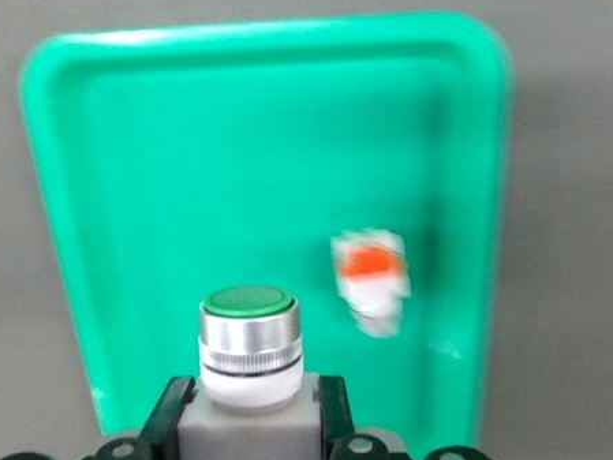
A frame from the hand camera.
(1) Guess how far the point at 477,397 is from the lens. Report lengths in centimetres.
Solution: 35.8 centimetres
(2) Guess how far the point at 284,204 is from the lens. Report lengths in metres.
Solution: 0.336 metres
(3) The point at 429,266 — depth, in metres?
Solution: 0.351 metres
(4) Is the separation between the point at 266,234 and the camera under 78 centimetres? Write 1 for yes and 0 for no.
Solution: 1
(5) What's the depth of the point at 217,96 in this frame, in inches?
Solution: 12.2 inches
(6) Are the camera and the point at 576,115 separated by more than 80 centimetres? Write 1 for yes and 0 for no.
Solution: 0
